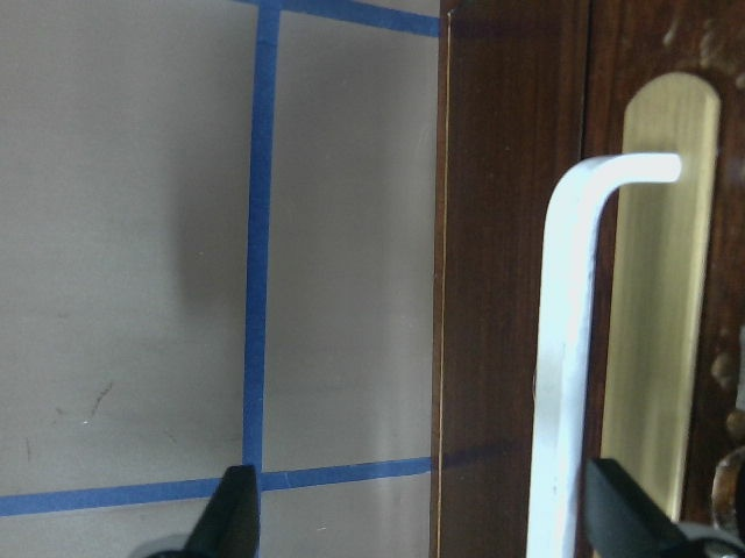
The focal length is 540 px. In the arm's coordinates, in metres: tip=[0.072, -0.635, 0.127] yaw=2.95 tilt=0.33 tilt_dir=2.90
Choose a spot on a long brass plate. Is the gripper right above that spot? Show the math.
Long brass plate: at (664, 291)
Spot straight below the gripper: (320, 362)
Error right in the image ≈ 0.062 m
Error up in the image ≈ 0.054 m
Image right, in the arm's axes = (cos(yaw), sin(yaw)) = (cos(2.95), sin(2.95)) = (-0.982, 0.190)
Image up, in the arm's axes = (-sin(yaw), cos(yaw)) = (-0.190, -0.982)
Move = error right × image right + error up × image up = 0.062 × (-0.982, 0.190) + 0.054 × (-0.190, -0.982) = (-0.071, -0.041) m
Goal = tip + move = (0.072, -0.635) + (-0.071, -0.041) = (0.001, -0.676) m
Distance to move = √((-0.071)² + (-0.041)²) = 0.082 m
Lined up (within 0.02 m)? 0.082 ≥ 0.02, so no
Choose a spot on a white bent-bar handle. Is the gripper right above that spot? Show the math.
White bent-bar handle: at (565, 348)
Spot straight below the gripper: (320, 362)
Error right in the image ≈ 0.033 m
Error up in the image ≈ 0.040 m
Image right, in the arm's axes = (cos(yaw), sin(yaw)) = (cos(2.95), sin(2.95)) = (-0.982, 0.190)
Image up, in the arm's axes = (-sin(yaw), cos(yaw)) = (-0.190, -0.982)
Move = error right × image right + error up × image up = 0.033 × (-0.982, 0.190) + 0.040 × (-0.190, -0.982) = (-0.040, -0.033) m
Goal = tip + move = (0.072, -0.635) + (-0.040, -0.033) = (0.032, -0.668) m
Distance to move = √((-0.040)² + (-0.033)²) = 0.052 m
Lined up (within 0.02 m)? 0.052 ≥ 0.02, so no
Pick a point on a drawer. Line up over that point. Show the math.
Drawer: at (652, 35)
Spot straight below the gripper: (320, 362)
Error right in the image ≈ 0.067 m
Error up in the image ≈ 0.124 m
Image right, in the arm's axes = (cos(yaw), sin(yaw)) = (cos(2.95), sin(2.95)) = (-0.982, 0.190)
Image up, in the arm's axes = (-sin(yaw), cos(yaw)) = (-0.190, -0.982)
Move = error right × image right + error up × image up = 0.067 × (-0.982, 0.190) + 0.124 × (-0.190, -0.982) = (-0.089, -0.109) m
Goal = tip + move = (0.072, -0.635) + (-0.089, -0.109) = (-0.017, -0.744) m
Distance to move = √((-0.089)² + (-0.109)²) = 0.141 m
Lined up before moving (within 0.02 m)? 0.141 ≥ 0.02, so no
